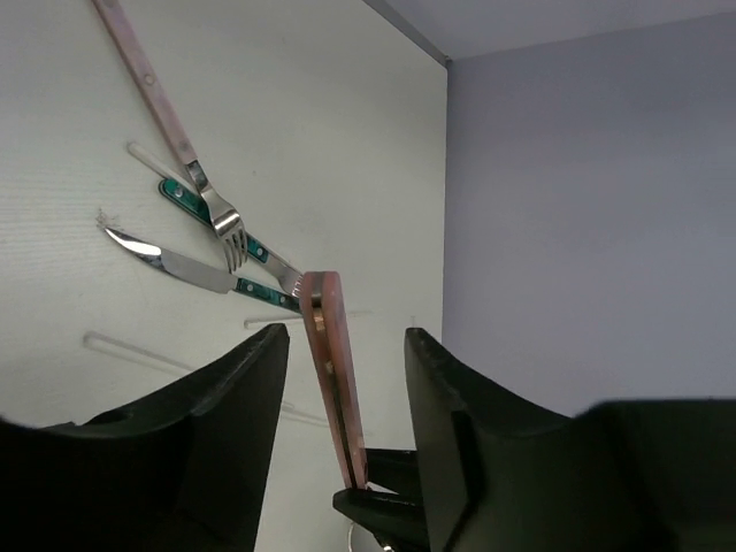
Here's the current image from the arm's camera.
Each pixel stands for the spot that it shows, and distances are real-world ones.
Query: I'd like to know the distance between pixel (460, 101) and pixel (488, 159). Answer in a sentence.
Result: In the real scene, pixel (460, 101) and pixel (488, 159) are separated by 12.0 centimeters, point to point.
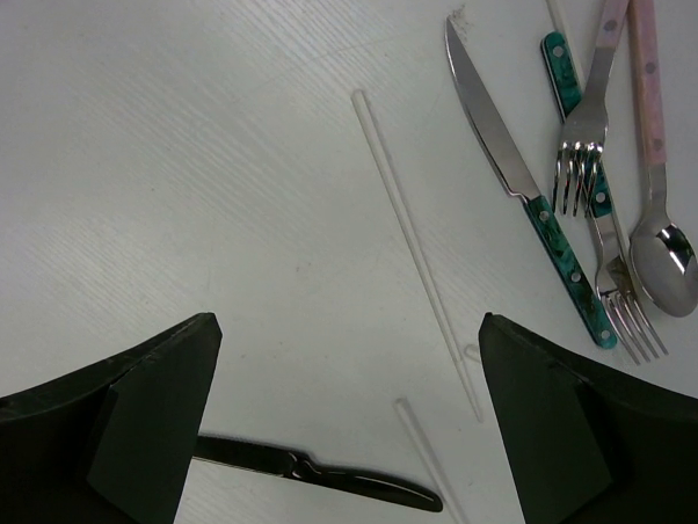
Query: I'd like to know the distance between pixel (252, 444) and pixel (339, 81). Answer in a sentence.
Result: In the real scene, pixel (252, 444) and pixel (339, 81) are separated by 24.0 centimeters, point to point.
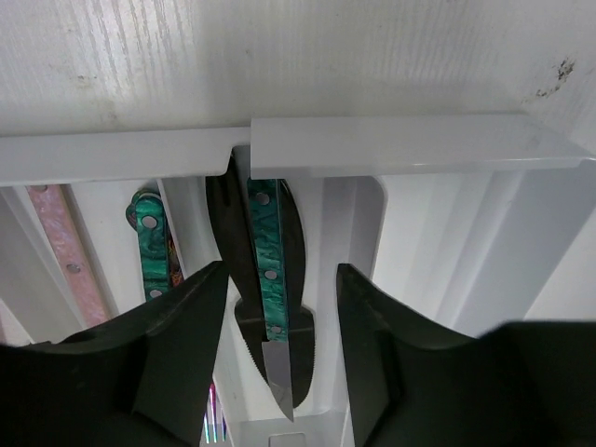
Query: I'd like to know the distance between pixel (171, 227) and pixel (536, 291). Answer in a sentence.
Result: In the real scene, pixel (171, 227) and pixel (536, 291) are separated by 17.2 centimeters, point to point.
